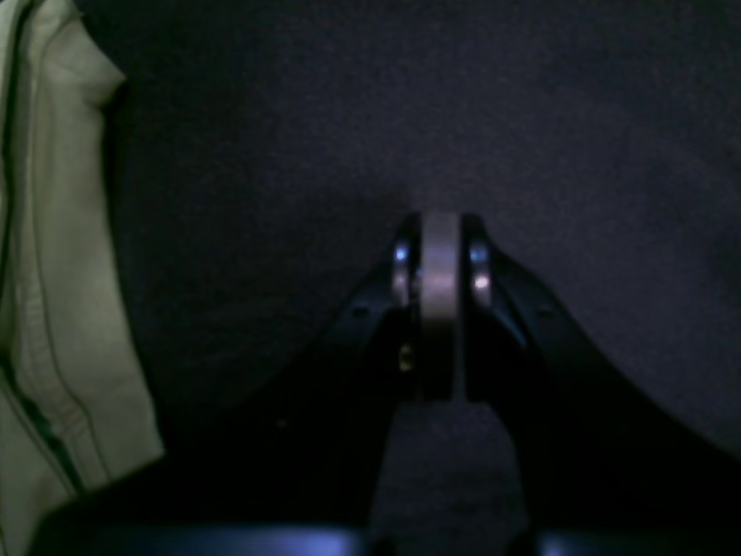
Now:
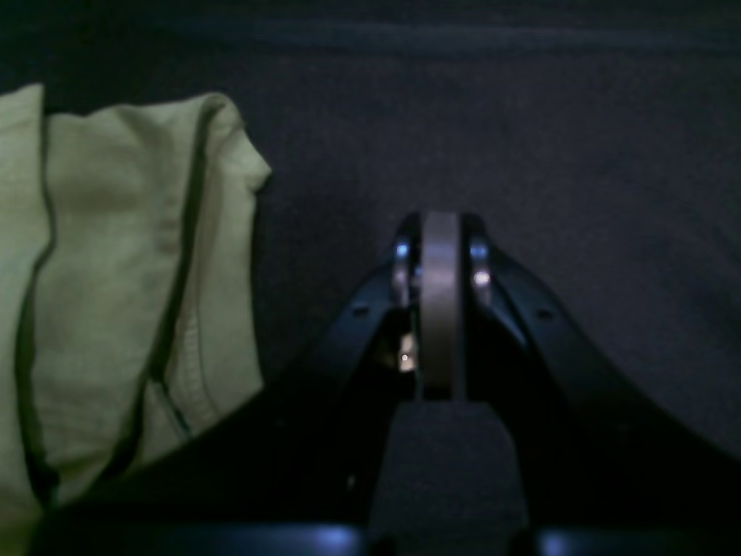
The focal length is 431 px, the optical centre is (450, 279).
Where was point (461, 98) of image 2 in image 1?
out of view
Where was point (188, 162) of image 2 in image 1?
[2, 69]
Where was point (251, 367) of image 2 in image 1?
[120, 344]
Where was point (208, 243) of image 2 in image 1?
[44, 182]
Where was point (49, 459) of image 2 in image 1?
out of view
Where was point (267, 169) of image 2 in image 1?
[118, 76]
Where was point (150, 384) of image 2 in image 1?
out of view
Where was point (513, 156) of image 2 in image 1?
[462, 56]
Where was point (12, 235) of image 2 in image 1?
out of view
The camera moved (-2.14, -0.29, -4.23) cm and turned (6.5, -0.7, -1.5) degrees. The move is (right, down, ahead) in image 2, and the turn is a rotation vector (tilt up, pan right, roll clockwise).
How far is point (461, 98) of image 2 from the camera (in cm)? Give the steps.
Same point in image 1: out of view, so can't triangulate
Depth ≈ 19.7 cm
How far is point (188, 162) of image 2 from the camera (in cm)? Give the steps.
Same point in image 1: (2, 69)
Lens distortion: too large to triangulate
Depth ≈ 17.1 cm
